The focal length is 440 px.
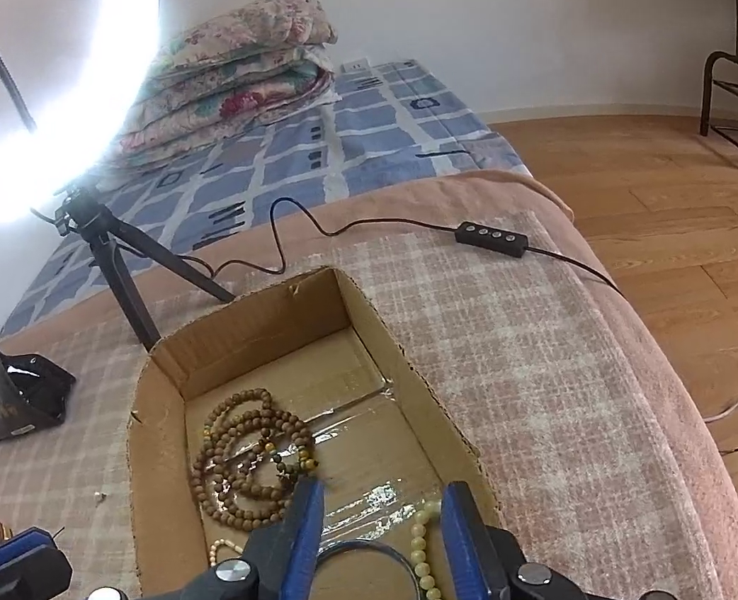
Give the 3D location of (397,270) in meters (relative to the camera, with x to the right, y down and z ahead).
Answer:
(0.026, -0.027, 0.397)

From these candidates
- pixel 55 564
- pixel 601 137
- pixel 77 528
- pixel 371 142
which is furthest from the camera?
pixel 601 137

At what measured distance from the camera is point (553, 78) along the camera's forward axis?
4.625 feet

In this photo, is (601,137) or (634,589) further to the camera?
(601,137)

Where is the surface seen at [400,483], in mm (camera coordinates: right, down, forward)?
(18, 106, 237)

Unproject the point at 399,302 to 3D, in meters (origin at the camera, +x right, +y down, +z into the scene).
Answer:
(0.026, 0.002, 0.364)

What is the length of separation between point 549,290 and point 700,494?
19.8 cm

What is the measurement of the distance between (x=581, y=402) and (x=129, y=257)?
666mm

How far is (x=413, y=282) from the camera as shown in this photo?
0.378 meters

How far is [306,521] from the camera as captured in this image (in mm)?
90

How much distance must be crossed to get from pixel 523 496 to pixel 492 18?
5.197 ft

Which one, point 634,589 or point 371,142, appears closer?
point 634,589

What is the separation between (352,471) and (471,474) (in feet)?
0.300

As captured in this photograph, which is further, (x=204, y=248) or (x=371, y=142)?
(x=371, y=142)

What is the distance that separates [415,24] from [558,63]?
0.550 m

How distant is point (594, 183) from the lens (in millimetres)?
1078

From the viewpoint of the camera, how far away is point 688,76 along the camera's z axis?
131.1 centimetres

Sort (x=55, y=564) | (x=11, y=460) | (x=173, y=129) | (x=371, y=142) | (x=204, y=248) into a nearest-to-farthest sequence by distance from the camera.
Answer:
(x=55, y=564)
(x=11, y=460)
(x=204, y=248)
(x=371, y=142)
(x=173, y=129)

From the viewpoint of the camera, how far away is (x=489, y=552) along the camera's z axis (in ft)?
0.260

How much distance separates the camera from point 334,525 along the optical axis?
0.738 feet

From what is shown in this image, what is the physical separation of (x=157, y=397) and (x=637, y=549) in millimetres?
332

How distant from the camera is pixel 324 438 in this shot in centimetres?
27.3

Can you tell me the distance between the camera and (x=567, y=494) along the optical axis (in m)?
0.209
